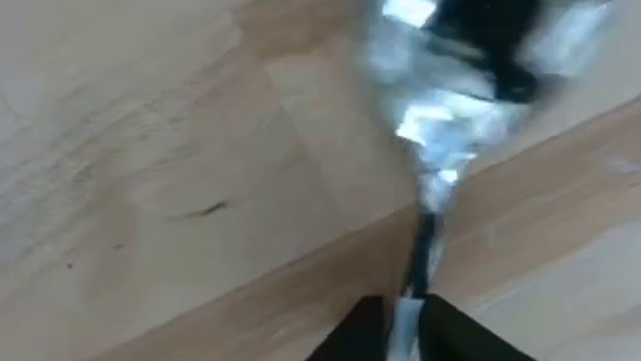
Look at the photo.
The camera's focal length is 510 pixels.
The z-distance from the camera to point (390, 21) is 9 cm.
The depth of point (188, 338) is 11 cm.
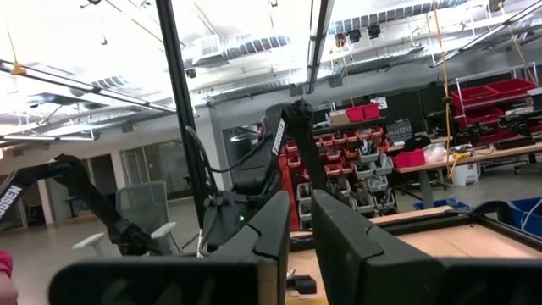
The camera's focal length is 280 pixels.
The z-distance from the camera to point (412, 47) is 404 cm.
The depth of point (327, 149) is 226 cm.
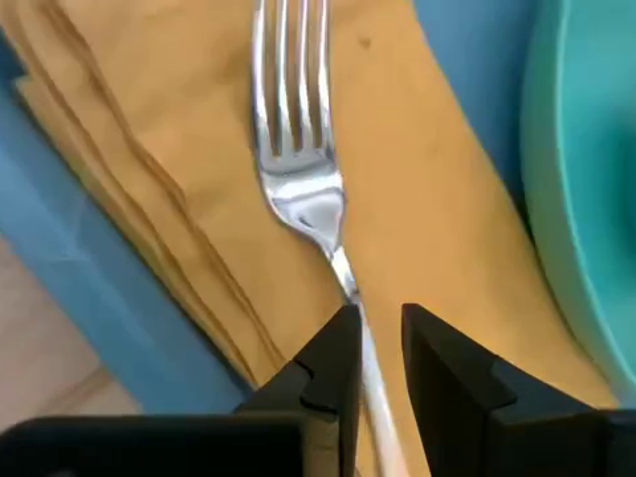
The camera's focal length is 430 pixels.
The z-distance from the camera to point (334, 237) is 13 cm.
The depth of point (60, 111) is 10 cm.
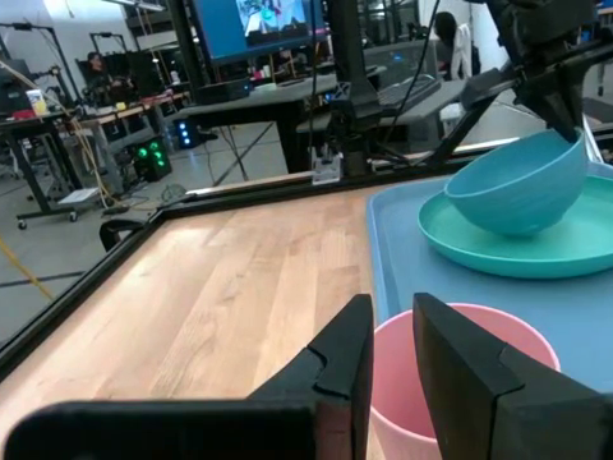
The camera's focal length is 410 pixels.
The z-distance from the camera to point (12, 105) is 387 cm.
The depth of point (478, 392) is 6 cm.
